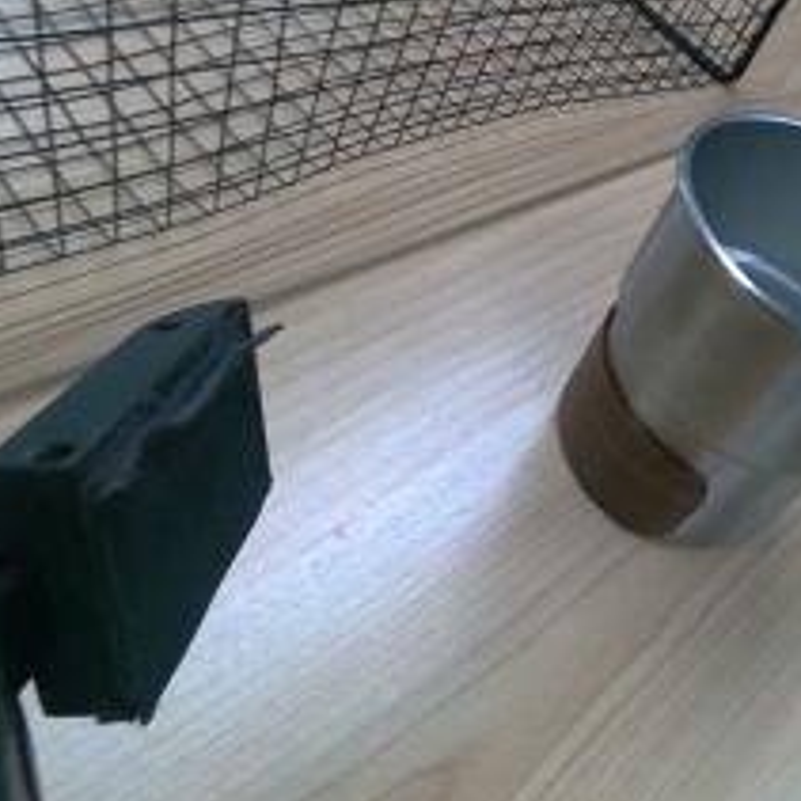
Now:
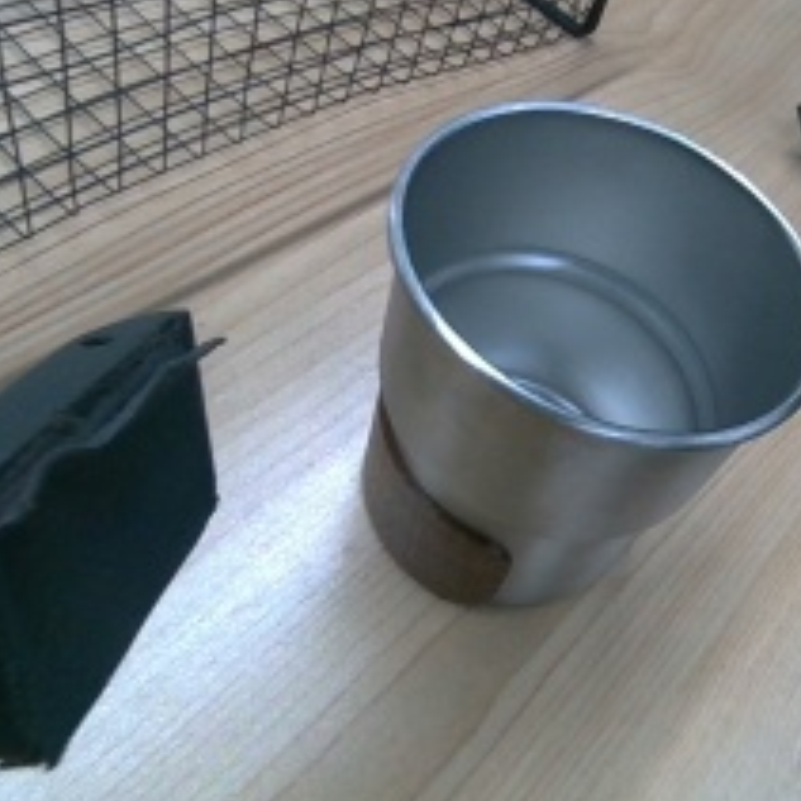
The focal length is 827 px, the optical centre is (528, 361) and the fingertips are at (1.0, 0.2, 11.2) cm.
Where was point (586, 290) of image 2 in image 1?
[772, 285]
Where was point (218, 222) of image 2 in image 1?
[432, 195]
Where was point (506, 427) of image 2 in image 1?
[750, 342]
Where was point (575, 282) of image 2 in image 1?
[763, 277]
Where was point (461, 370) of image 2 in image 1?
[729, 286]
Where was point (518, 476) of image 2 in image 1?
[742, 395]
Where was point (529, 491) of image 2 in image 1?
[747, 411]
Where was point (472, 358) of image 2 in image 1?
[739, 277]
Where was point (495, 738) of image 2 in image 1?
[670, 649]
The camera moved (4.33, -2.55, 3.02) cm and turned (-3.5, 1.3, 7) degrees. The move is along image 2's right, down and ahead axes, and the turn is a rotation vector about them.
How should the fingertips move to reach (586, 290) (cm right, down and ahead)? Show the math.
Match in image 1: (772, 285)
Lens distortion: small
With the camera's turn undone = (772, 285) rotated by (3.5, -1.3, -7) degrees = (740, 206)
Shift in x = 740 - 586 = 154 px
Pixels from centre = 740 - 528 = 212 px
Depth = (focal length * move right - pixels from centre * move ahead) / shift = (827 * 4.33 - 212 * 3.02) / 154 = (3580.91 - 640.24) / 154 = 2940.67 / 154 = 19.1 cm
Right of the camera = (x - centre x) * depth / focal length = (586 - 528) * 19.1 / 827 = 1.3 cm
Down from the camera = (y - centre y) * depth / focal length = (290 - 361) * 19.1 / 827 = -1.6 cm
Offset = (right, down, depth) - fingertips = (1.3, -1.6, 19.1) - (1.0, 0.2, 11.2) = (0.3, -1.8, 7.9) cm
If I closed now, would that point be between the fingertips? no
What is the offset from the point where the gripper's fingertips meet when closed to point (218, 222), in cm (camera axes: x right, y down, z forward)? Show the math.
Match in image 1: (432, 195)
Lens distortion: small
With the camera's turn undone = (432, 195) rotated by (3.5, -1.3, -7) degrees = (389, 156)
Shift in x = 389 - 218 = 171 px
Pixels from centre = 389 - 528 = -139 px
Depth = (focal length * move right - pixels from centre * move ahead) / shift = (827 * 4.33 - (-139) * 3.02) / 171 = (3580.91 - (-419.78)) / 171 = 4000.69 / 171 = 23.4 cm
Right of the camera = (x - centre x) * depth / focal length = (218 - 528) * 23.4 / 827 = -8.8 cm
Down from the camera = (y - centre y) * depth / focal length = (222 - 361) * 23.4 / 827 = -3.9 cm
Offset = (right, down, depth) - fingertips = (-8.8, -3.9, 23.4) - (1.0, 0.2, 11.2) = (-9.8, -4.1, 12.2) cm
If I closed now, would that point be between the fingertips? no
